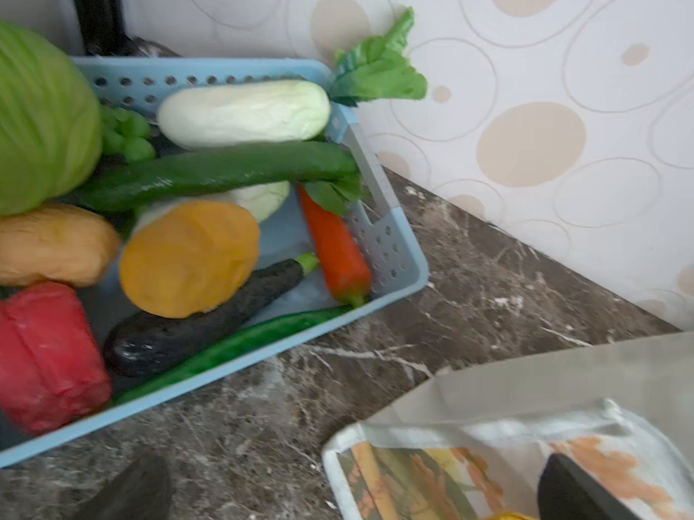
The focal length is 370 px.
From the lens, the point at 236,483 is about 10.1 inches away.
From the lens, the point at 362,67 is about 12.1 inches away.
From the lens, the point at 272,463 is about 10.6 inches away.
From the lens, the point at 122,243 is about 9.7 inches away.
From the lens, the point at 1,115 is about 6.5 inches away.
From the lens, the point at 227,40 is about 14.8 inches away.
